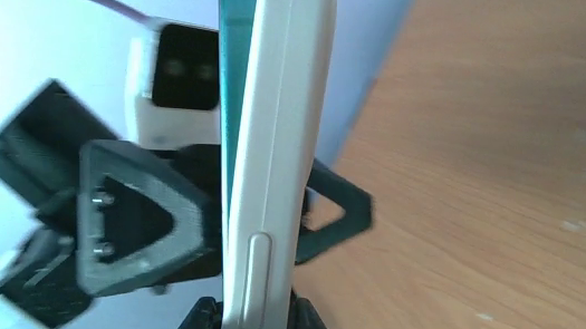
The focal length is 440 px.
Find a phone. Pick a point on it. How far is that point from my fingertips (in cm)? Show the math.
Where the fingertips would meet: pixel (254, 313), depth ≈ 9.6 cm
Phone: pixel (294, 25), depth ≈ 7.0 cm
Forward = object depth − fingertip depth = 7.0 − 9.6 = -2.6 cm
Right of the fingertips ≈ 0.6 cm
Down from the fingertips ≈ -5.5 cm
Straight-line distance = √(forward² + right² + down²) = √((-2.6)² + 0.6² + (-5.5)²) = 6.1 cm
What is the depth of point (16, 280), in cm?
29.7
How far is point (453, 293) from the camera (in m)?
0.335
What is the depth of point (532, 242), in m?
0.291
